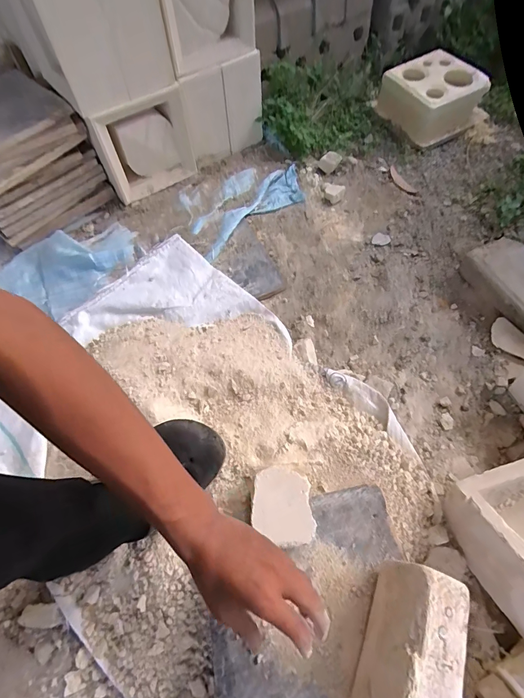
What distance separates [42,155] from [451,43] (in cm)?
126.6

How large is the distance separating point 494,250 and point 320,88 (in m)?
0.688

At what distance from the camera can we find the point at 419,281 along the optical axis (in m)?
0.742

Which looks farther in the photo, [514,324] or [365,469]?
[514,324]

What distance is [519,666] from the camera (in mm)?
381

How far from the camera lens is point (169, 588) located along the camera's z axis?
0.453 metres

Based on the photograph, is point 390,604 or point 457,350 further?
point 457,350

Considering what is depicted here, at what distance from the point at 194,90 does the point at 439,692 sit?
103.4 centimetres

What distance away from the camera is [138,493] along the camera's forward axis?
1.004 feet

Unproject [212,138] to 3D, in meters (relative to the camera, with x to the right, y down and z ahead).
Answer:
(-0.128, -0.542, 0.934)

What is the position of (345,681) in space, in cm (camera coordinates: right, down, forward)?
(8.8, 35.0, 38.1)

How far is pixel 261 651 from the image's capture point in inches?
15.74

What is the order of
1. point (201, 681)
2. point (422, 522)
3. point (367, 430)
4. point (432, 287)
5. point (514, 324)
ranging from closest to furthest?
point (201, 681), point (422, 522), point (367, 430), point (514, 324), point (432, 287)

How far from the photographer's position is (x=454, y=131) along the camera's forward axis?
3.348 feet

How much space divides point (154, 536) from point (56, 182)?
0.736 metres

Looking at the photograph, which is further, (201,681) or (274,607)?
(201,681)

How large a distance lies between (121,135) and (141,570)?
0.824 m

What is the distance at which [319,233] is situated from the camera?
33.34 inches

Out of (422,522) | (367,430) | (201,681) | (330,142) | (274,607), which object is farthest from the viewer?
(330,142)

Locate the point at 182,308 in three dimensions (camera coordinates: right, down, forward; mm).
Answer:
(-157, -80, 712)

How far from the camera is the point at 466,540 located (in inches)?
17.80

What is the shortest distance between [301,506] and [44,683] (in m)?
0.392

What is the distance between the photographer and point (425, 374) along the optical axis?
24.88 inches
